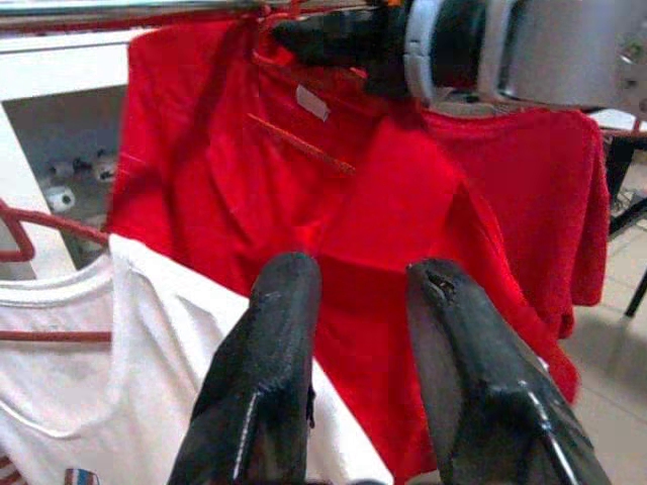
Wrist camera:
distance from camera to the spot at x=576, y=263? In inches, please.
around 18.8in
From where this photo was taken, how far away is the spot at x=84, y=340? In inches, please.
around 10.0in
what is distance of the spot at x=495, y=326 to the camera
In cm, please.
around 6.7cm
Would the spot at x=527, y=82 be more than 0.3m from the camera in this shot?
no
